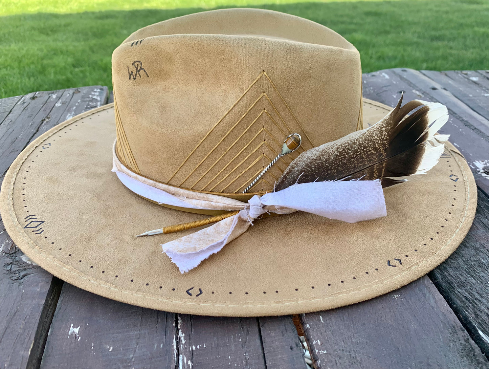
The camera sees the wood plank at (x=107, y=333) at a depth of 0.354 metres.
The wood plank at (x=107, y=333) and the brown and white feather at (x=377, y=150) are 0.246 metres apart.
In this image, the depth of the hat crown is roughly 0.388 metres.
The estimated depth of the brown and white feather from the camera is 0.400 metres.
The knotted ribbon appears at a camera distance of 0.409 metres.
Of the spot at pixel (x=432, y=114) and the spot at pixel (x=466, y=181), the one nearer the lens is the spot at pixel (x=432, y=114).
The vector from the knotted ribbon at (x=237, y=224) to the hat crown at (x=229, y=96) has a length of 0.102 metres.
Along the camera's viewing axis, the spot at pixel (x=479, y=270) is 0.395 metres out.
